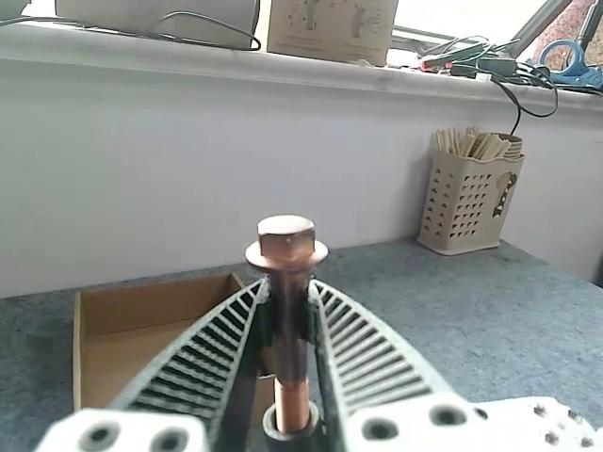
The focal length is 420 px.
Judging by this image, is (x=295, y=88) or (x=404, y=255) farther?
(x=404, y=255)

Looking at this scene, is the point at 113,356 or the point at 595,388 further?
the point at 595,388

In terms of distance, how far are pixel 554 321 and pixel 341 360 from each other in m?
0.531

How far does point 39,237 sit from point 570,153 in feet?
2.925

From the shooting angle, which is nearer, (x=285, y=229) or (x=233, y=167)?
(x=285, y=229)

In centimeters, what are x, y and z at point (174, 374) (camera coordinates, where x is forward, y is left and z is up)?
(9.2, 2.8, -3.2)

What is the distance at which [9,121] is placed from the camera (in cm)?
39.1

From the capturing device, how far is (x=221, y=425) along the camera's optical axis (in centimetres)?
8.2

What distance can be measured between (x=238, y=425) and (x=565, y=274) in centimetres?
71.4

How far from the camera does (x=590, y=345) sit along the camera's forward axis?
1.592ft

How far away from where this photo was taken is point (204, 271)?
54.5 centimetres

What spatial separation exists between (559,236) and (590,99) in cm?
29.4

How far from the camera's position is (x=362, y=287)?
21.62 inches

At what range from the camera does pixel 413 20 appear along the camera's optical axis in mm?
1034

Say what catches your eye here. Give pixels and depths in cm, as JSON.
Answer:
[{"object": "white wall", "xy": [189, 160], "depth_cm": 48.7}, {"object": "copper bolt", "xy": [285, 255], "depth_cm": 11.7}]

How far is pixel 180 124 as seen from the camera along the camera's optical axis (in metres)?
0.467

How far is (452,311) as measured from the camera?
20.54 inches

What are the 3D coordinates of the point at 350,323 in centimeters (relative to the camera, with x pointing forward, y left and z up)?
(10.8, -1.2, -2.5)
